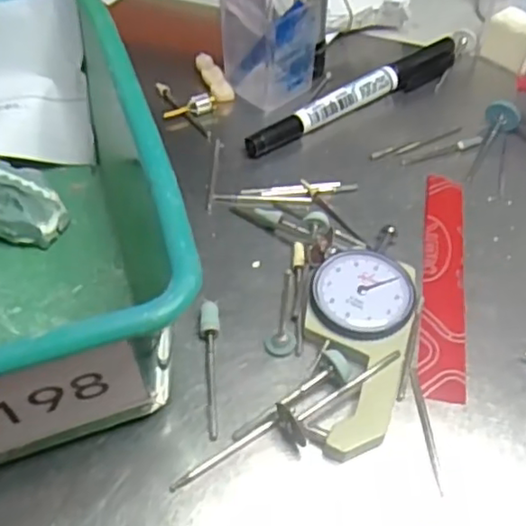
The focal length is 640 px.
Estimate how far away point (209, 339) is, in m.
0.21
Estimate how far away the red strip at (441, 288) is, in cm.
25.1
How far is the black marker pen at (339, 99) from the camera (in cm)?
31.6
